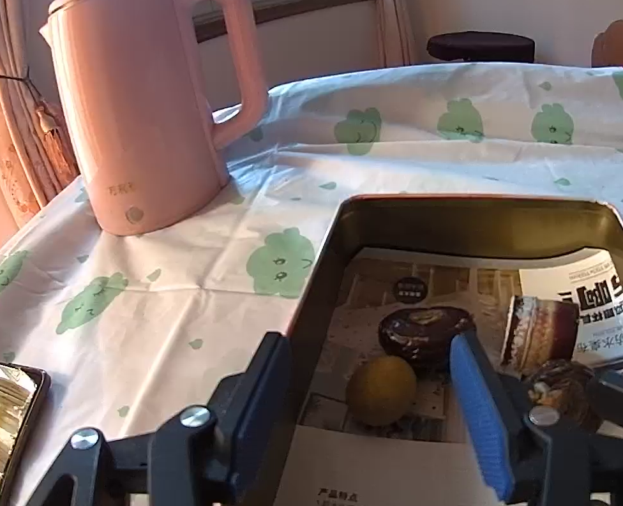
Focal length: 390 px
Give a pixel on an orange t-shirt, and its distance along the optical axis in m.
not in this picture
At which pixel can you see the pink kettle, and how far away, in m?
(x=150, y=100), 0.277 m
